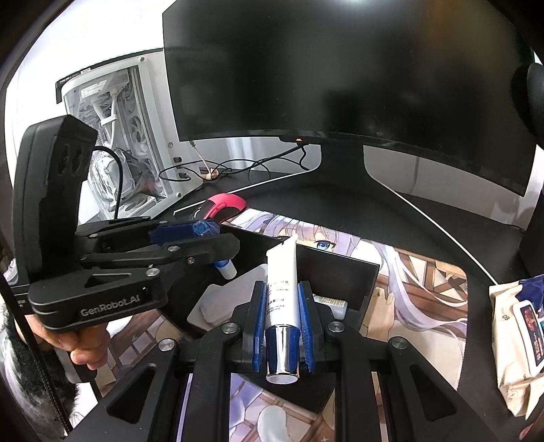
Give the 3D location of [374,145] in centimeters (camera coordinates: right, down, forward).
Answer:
(10.6, -10.4, 20.5)

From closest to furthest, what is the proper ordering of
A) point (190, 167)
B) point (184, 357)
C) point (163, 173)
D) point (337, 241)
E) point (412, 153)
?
point (184, 357) → point (412, 153) → point (337, 241) → point (163, 173) → point (190, 167)

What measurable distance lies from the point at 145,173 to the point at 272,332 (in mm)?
581

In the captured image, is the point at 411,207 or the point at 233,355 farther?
the point at 411,207

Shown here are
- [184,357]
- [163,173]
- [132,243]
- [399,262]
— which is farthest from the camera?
[163,173]

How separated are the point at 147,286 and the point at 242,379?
0.134 meters

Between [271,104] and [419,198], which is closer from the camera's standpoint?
[271,104]

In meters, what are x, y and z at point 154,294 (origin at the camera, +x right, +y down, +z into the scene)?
(-0.060, 0.027, 0.082)

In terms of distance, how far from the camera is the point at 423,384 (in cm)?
4.5

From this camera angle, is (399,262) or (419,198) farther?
(419,198)

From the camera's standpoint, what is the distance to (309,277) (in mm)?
199

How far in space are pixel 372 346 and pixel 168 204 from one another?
0.510m

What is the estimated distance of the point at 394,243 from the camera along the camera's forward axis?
264 mm

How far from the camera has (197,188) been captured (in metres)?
0.530

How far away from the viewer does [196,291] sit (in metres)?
0.211

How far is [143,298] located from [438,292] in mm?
275

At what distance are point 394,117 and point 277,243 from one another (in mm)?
182

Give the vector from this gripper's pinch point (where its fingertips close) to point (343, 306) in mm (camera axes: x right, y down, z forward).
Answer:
(57, 29, 51)

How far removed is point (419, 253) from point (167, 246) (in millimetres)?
288

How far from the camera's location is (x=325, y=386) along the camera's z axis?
0.140 meters

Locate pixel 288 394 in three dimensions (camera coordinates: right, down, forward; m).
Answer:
(0.006, 0.134, 0.139)

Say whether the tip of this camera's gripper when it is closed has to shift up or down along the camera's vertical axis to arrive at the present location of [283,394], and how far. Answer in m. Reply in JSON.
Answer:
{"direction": "down", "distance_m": 0.098}

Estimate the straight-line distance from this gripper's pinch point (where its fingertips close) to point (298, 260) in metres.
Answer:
0.067

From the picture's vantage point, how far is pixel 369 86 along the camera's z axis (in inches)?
6.47

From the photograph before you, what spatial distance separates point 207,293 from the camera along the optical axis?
21.0 centimetres

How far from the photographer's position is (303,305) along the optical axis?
98 mm

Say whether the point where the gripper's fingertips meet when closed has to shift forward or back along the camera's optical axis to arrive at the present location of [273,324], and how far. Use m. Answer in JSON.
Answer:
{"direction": "back", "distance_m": 0.036}
